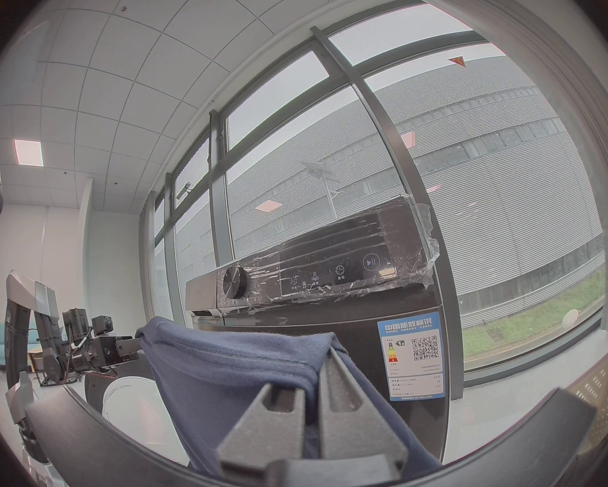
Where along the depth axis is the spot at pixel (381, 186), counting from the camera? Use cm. 91.8
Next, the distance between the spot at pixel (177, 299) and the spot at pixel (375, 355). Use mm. 2854
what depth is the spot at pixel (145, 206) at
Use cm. 277.1
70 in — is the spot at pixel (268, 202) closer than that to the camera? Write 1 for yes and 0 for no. 1
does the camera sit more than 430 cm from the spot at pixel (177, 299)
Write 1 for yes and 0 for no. 0
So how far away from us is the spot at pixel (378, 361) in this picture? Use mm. 174
